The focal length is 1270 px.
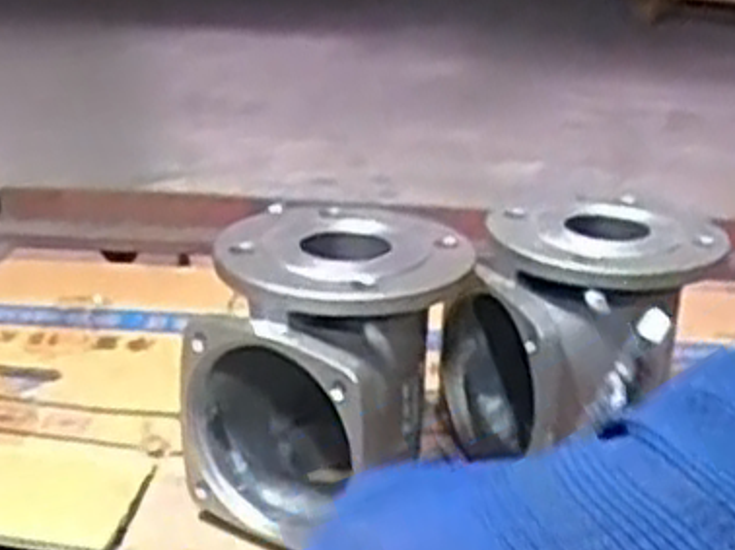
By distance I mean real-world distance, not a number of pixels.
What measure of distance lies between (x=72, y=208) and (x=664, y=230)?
91.7 centimetres

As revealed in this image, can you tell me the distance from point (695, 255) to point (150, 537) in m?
0.44

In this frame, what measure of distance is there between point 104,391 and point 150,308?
0.19 meters

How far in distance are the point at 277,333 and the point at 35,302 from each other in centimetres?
53.9

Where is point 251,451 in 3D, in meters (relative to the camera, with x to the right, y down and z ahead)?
(-0.085, 0.130, 0.930)

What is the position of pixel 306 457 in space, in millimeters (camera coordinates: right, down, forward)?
(-48, 143, 990)

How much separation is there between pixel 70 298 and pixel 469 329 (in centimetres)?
48.4

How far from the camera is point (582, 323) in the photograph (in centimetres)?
89.6

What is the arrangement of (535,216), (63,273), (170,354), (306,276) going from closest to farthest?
(306,276)
(535,216)
(170,354)
(63,273)

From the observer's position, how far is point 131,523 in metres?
0.90

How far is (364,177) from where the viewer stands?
2.38 m

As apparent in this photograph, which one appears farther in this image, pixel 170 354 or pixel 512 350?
pixel 170 354

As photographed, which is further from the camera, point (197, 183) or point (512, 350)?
point (197, 183)

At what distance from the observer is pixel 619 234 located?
0.95 metres

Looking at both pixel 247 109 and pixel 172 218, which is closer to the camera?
pixel 172 218

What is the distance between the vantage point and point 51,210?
5.371 ft

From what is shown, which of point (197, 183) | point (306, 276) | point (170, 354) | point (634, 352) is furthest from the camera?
point (197, 183)

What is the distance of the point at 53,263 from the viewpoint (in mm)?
1485

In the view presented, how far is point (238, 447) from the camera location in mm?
915

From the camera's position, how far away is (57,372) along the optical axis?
1.15m

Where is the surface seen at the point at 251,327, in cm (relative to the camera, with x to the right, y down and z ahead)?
(-7.6, 3.5, 84.2)

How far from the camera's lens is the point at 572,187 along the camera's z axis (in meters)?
2.40

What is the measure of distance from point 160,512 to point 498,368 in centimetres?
29.3
